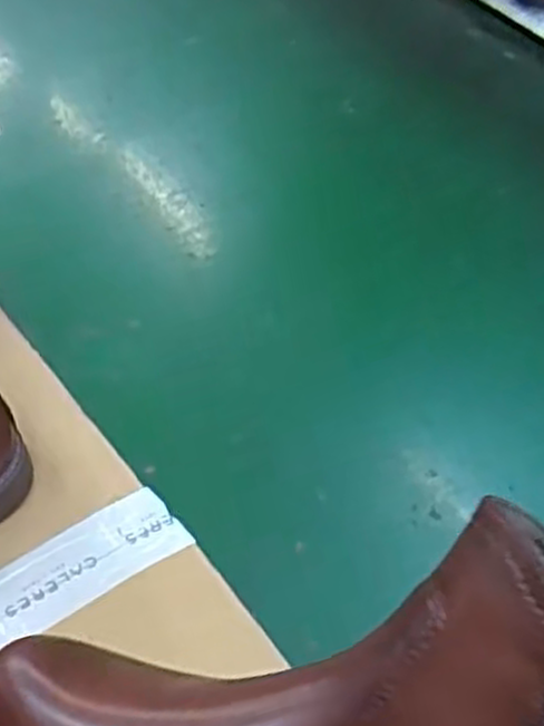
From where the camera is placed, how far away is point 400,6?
110.5 centimetres

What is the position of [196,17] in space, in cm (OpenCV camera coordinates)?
(-9.2, -40.4, 108.0)

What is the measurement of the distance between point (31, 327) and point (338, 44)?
528mm

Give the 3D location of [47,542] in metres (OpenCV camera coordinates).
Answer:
(-0.160, 0.128, 0.607)

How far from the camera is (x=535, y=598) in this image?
24.9 cm

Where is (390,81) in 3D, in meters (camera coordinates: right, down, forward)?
(0.127, -0.304, 1.016)

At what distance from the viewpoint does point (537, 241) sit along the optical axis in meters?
0.898

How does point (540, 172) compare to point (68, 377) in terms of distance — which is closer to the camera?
point (68, 377)

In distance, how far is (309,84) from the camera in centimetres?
101.4

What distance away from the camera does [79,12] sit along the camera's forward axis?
1091mm

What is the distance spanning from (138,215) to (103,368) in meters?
0.215

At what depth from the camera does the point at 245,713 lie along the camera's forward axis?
290 mm

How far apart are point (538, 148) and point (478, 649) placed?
2.610 feet

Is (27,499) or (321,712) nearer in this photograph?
(321,712)

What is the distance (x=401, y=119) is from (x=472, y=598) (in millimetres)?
800

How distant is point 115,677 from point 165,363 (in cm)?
45.3

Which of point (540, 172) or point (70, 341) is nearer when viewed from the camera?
point (70, 341)

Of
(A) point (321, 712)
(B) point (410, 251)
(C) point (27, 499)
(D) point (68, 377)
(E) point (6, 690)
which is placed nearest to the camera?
(A) point (321, 712)

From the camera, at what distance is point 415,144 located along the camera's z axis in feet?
3.172

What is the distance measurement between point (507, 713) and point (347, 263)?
0.675 metres

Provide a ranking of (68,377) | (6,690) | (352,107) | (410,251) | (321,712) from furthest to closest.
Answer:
(352,107) > (410,251) > (68,377) > (6,690) > (321,712)

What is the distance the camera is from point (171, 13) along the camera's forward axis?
108.1 centimetres

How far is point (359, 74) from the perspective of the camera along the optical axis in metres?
1.026
